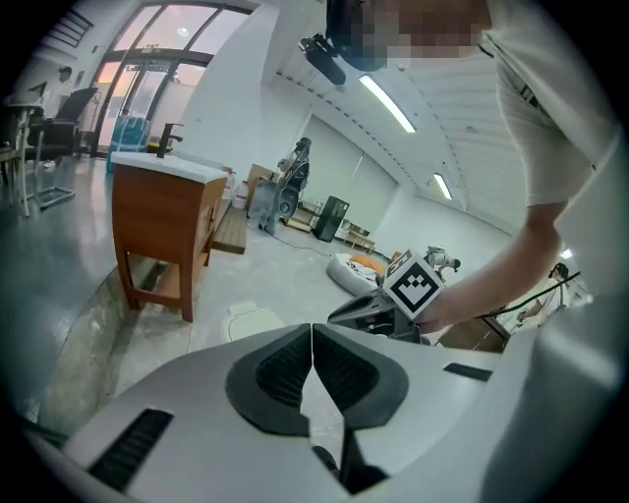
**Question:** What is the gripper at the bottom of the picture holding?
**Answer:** It isn't holding anything that can be seen.

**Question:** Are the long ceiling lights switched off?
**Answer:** No, they are lit.

**Question:** What's the depth to point (394, 141), in metres? Digits only.
**Answer:** 2.79

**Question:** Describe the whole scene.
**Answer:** This is a wide fisheye view of a bright room with white walls, a grey floor and large glass doors at the far left. A brown wooden stand with a white top is on the left, and a person in a white shirt leans in from the right, with an arm reaching towards a cube with a black and white pattern. Various items stand further back, including a round pale cushion or pet bed with something orange in it.

**Question:** Of point (340, 128) and point (353, 228), is the latter farther from the camera? Reply YES or NO.
**Answer:** YES

**Question:** Compute the depth of point (404, 180) in camera coordinates. Report lengths in metres. Digits only.
**Answer:** 4.25

**Question:** Quick one: depth of the point located at (254, 321), in metres? Digits only.
**Answer:** 0.47

